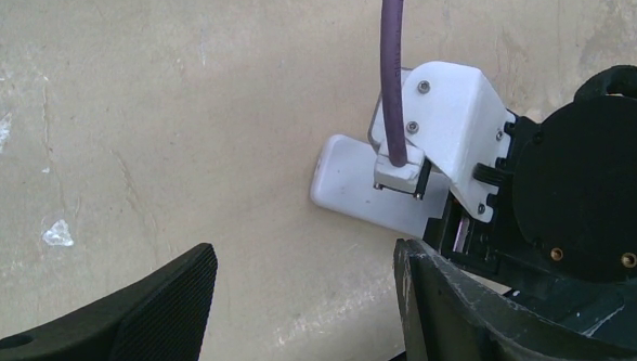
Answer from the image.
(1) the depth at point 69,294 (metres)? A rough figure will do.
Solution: approx. 0.30 metres
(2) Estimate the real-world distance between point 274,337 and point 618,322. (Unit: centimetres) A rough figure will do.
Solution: approx. 31 centimetres
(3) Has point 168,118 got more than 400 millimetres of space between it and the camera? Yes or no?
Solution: no
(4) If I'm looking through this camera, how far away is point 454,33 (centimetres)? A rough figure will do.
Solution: approx. 39 centimetres
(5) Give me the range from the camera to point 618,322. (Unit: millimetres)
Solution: approx. 406 millimetres
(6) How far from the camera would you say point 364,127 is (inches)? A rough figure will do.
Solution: approx. 14 inches
